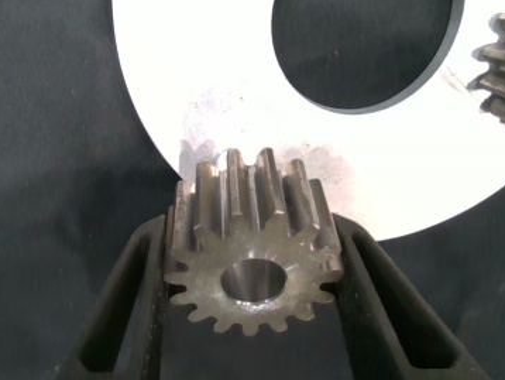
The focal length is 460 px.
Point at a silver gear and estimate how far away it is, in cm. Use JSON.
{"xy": [256, 249], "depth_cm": 9.8}
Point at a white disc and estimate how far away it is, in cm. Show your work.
Pixel: (412, 157)
Edges: (140, 117), (494, 117)
Apparent span = 494 - 140 = 354 px
True span: about 10.5 cm
Distance from the camera = focal length * true span / apparent span = 460 * 10.5 / 354 = 13.6 cm
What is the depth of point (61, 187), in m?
0.158
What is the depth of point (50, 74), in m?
0.139
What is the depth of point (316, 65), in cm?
13.2
